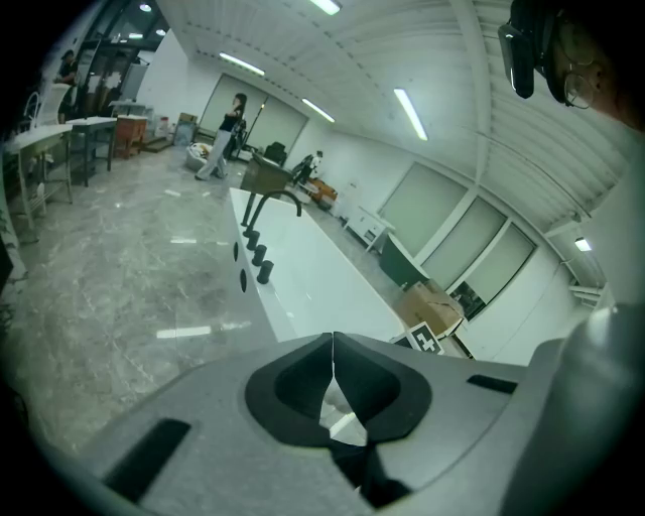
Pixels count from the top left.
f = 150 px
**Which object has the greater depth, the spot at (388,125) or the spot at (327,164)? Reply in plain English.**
I think the spot at (327,164).

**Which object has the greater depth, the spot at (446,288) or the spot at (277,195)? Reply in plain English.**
I think the spot at (446,288).

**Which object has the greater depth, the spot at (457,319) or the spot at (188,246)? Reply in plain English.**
I think the spot at (457,319).

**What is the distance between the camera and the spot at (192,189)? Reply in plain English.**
5.5 feet or so.

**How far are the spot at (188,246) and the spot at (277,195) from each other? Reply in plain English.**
Roughly 4.7 feet in a straight line.

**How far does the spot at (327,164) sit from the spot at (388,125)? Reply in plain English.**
roughly 8.8 feet

